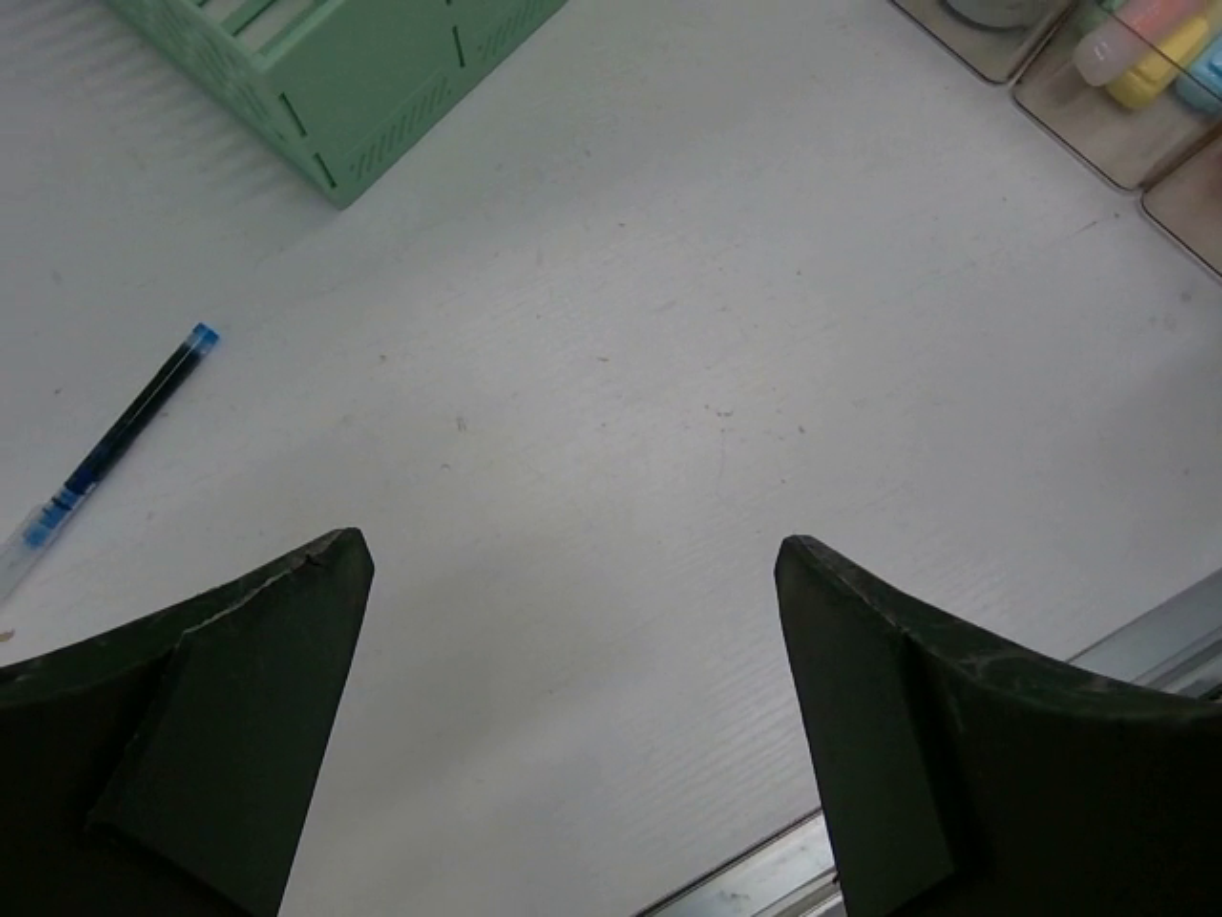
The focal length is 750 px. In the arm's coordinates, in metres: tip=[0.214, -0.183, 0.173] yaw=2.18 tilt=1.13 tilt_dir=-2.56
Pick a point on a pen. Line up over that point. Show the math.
Pen: at (44, 524)
Going straight down, the gripper lands at: (565, 601)
Offset right in the picture ~ -0.213 m
Offset up in the picture ~ 0.030 m
Picture right, in the arm's axes = (cos(yaw), sin(yaw)) = (cos(2.18), sin(2.18)) = (-0.572, 0.820)
Picture up, in the arm's axes = (-sin(yaw), cos(yaw)) = (-0.820, -0.572)
Move = offset right * picture right + offset up * picture up = -0.213 * (-0.572, 0.820) + 0.030 * (-0.820, -0.572) = (0.097, -0.192) m
New position = tip + move = (0.214, -0.183) + (0.097, -0.192) = (0.311, -0.375) m
Distance to move = sqrt(0.097**2 + (-0.192)**2) = 0.215 m
Lined up to begin with (within 0.02 m)? 0.215 >= 0.02, so no
